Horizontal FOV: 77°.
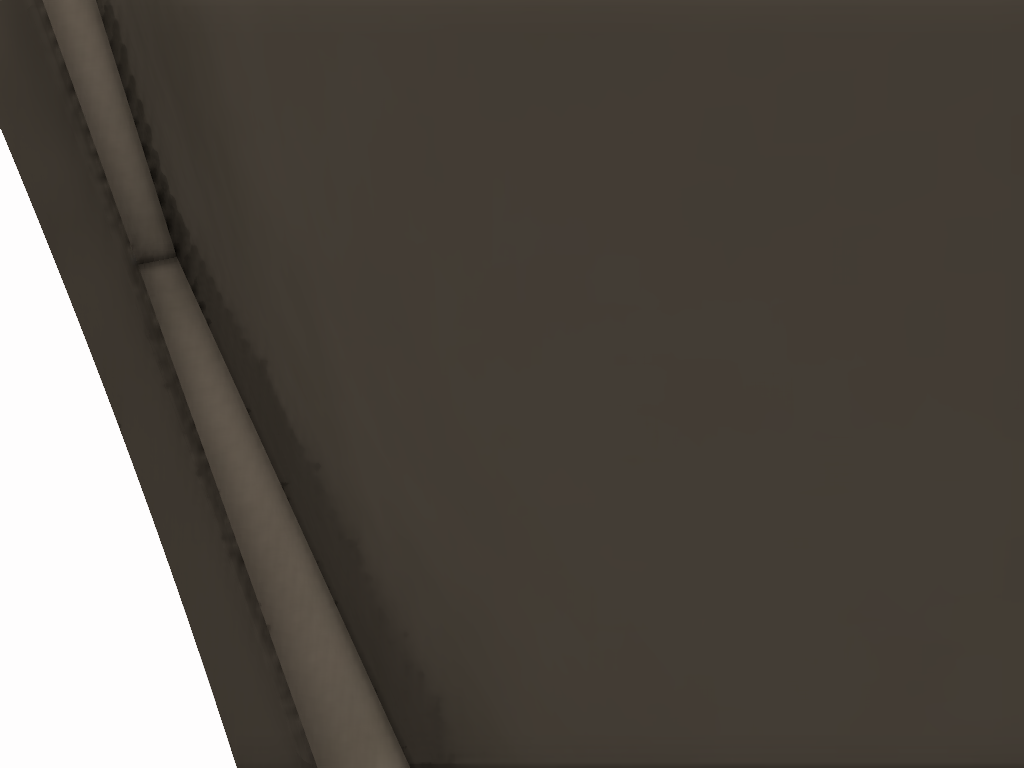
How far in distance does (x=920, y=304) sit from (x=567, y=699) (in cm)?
18.5

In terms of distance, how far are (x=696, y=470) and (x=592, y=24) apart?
8.2cm

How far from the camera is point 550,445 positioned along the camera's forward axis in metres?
0.171

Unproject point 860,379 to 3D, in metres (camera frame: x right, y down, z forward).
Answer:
(0.047, -0.001, 0.087)

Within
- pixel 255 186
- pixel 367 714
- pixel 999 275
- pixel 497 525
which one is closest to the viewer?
pixel 999 275

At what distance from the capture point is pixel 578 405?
152 millimetres

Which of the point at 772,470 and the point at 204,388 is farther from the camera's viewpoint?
the point at 204,388

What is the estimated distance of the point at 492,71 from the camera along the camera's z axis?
0.459 ft

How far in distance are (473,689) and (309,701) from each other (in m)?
0.467

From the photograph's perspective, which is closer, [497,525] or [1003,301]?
[1003,301]

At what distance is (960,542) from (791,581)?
0.106 feet

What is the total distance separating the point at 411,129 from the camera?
0.604 feet

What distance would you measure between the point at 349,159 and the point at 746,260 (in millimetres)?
182

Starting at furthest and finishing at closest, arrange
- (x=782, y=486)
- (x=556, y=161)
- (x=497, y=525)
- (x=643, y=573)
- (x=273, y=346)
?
(x=273, y=346) > (x=497, y=525) > (x=643, y=573) > (x=556, y=161) > (x=782, y=486)

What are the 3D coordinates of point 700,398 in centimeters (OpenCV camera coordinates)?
(3.4, 0.3, 11.5)

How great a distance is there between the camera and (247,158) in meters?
0.403

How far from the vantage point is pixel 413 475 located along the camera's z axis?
297 millimetres

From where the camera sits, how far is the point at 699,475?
12.2 centimetres

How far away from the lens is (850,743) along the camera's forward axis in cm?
11.0

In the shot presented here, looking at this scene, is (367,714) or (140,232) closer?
(367,714)

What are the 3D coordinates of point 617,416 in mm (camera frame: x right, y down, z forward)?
(23, 7, 140)

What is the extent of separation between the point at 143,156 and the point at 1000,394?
5.082 ft

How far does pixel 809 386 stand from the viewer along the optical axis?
3.72 inches
